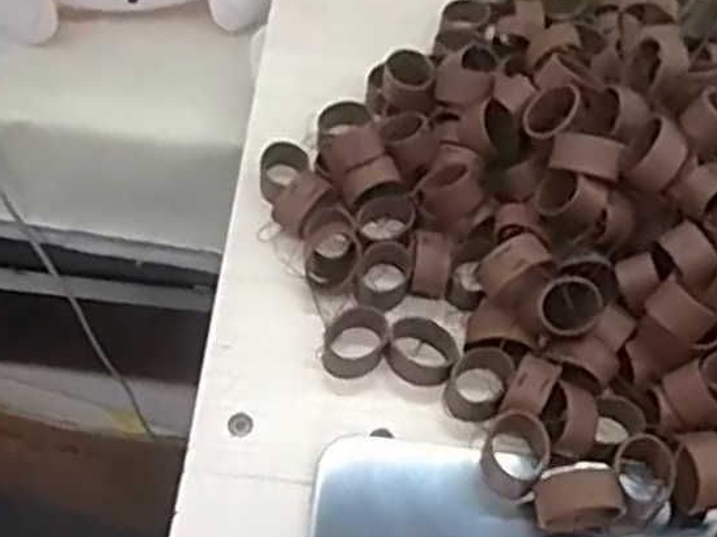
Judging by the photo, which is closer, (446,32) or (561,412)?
(561,412)

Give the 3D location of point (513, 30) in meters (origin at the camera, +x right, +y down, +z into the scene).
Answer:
(0.098, -0.150, 0.611)

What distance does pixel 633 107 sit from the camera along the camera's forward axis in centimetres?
49.2

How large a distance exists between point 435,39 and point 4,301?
2.551ft

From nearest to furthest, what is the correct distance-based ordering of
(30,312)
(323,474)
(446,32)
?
(323,474), (446,32), (30,312)

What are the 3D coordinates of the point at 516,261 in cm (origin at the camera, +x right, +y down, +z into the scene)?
(7.5, -0.3, 45.2)

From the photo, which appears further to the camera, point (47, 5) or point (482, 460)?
point (47, 5)

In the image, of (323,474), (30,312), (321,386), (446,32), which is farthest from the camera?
(30,312)

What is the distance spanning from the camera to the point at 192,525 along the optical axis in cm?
40.4

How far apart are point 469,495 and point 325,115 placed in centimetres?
25.1

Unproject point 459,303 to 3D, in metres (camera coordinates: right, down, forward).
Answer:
(0.053, 0.019, 0.494)

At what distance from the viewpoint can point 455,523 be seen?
1.368 feet

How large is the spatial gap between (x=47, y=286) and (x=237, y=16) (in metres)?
0.288

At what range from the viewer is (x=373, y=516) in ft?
1.355

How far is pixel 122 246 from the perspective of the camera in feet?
2.287

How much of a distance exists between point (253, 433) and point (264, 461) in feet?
0.055

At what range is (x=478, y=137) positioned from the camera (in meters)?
0.534

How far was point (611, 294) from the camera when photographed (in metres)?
0.464

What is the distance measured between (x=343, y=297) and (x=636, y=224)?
15.2 centimetres

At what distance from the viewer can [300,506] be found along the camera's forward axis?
1.364 feet

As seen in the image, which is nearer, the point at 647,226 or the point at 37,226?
the point at 647,226

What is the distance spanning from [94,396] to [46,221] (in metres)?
0.462

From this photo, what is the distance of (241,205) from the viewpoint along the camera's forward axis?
52.8 centimetres
